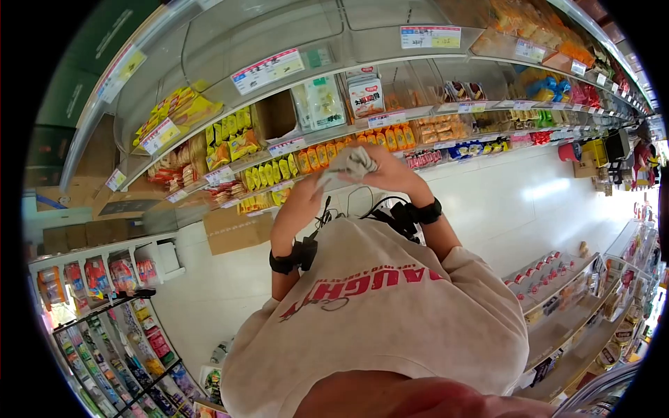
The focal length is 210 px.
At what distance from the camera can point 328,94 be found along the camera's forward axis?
49.0cm

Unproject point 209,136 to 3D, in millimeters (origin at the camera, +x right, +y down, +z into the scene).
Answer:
(-477, -262, 579)

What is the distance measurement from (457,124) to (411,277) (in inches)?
30.90

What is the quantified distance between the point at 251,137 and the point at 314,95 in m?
0.219

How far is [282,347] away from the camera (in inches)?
8.68

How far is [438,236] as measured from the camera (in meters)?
0.387

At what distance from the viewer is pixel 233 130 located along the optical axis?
1.885 feet

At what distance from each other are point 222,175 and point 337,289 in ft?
1.652

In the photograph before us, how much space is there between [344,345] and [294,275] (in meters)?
0.221

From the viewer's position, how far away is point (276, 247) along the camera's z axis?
37.1 centimetres

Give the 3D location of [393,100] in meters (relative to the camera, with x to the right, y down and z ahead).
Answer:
(0.193, -0.498, 0.829)

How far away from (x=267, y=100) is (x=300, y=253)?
52.9 cm

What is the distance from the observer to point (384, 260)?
34.6 cm

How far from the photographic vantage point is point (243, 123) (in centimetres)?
58.1

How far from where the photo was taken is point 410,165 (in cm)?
109.7

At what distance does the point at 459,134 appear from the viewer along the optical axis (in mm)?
786

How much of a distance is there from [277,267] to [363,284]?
16.7cm

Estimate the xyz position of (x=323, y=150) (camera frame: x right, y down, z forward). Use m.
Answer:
(-0.102, -0.250, 0.819)
